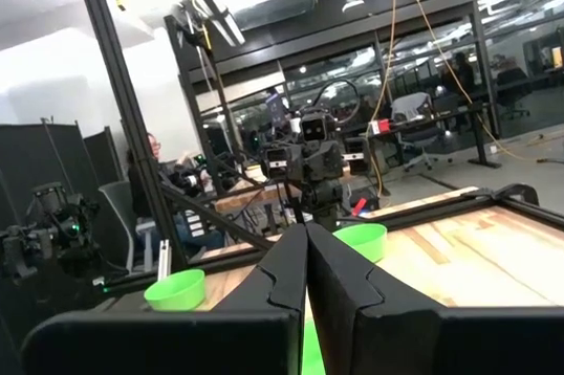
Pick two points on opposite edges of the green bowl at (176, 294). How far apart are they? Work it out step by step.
Actual span ≈ 11.1 cm
Edge pixels: (147, 290), (204, 290)
Span in the image = 204 − 147 = 57 px
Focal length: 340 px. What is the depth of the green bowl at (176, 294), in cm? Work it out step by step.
Distance = focal length × actual span / span in the image = 340 × 11.1 / 57 = 66.2 cm
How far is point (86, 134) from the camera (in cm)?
349.6
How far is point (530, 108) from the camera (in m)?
3.62
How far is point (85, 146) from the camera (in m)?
3.42
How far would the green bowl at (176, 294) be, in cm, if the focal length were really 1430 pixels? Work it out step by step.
Distance = focal length × actual span / span in the image = 1430 × 11.1 / 57 = 278.5 cm
